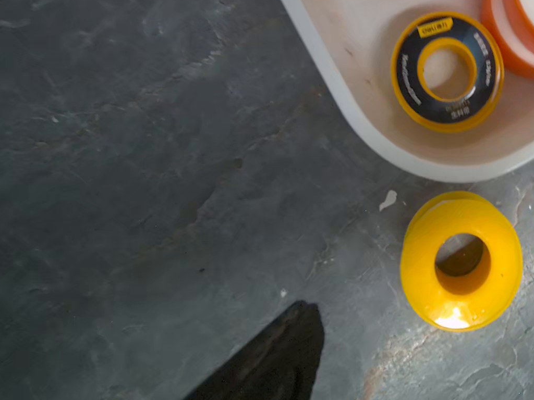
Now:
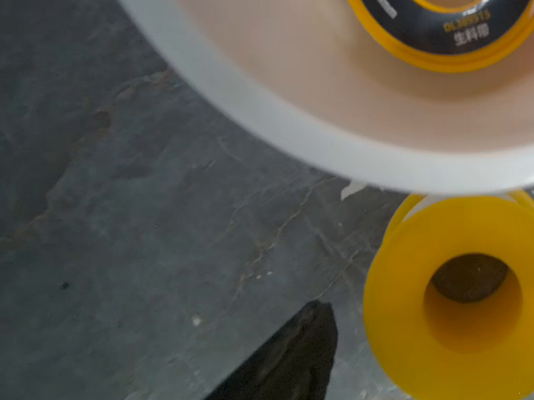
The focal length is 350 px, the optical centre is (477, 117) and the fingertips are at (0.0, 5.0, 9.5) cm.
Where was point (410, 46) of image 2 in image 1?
[427, 119]
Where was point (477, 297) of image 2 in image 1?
[463, 272]
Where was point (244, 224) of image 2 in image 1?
[318, 228]
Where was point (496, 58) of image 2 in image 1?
[474, 125]
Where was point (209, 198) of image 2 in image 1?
[297, 211]
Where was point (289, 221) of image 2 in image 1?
[347, 225]
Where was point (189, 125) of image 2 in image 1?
[289, 166]
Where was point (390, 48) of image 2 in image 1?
[416, 120]
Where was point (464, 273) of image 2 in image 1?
[455, 257]
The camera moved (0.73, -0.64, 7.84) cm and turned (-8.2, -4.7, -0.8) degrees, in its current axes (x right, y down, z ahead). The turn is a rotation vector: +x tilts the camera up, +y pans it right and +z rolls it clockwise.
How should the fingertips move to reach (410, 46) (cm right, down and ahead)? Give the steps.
Match in image 1: (427, 119)
Lens distortion: small
Corrected for the turn = (427, 119) rotated by (8.2, 4.7, 0.8) degrees = (456, 68)
Parallax in x = 456 - 410 = 46 px
Pixels from centre = 456 - 477 = -21 px
Depth = (focal length × move right - pixels from centre × move ahead) / parallax = (350 × 0.73 - (-21) × 7.84) / 46 = (255.5 - (-164.64)) / 46 = 420.14 / 46 = 9.1 cm
Right of the camera ≈ -1.7 cm
Down from the camera ≈ -1.7 cm
From the fingertips = (right, down, depth) - fingertips = (-1.7, -1.7, 9.1) - (0.0, 5.0, 9.5) = (-1.7, -6.7, -0.4) cm
Between the fingers? no
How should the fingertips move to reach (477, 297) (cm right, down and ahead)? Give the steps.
Match in image 1: (463, 272)
Lens distortion: small
Corrected for the turn = (463, 272) rotated by (8.2, 4.7, 0.8) degrees = (490, 215)
Parallax in y = 215 - 297 = -82 px
Pixels from centre = 215 - 117 = 98 px
Depth = (focal length × move down - pixels from centre × move ahead) / parallax = (350 × (-0.64) - 98 × 7.84) / (-82) = (-224 - 768.32) / (-82) = -992.32 / (-82) = 12.1 cm
Right of the camera ≈ 0.0 cm
Down from the camera ≈ 5.8 cm
From the fingertips = (right, down, depth) - fingertips = (0.0, 5.8, 12.1) - (0.0, 5.0, 9.5) = (0.0, 0.8, 2.6) cm
Between the fingers? no
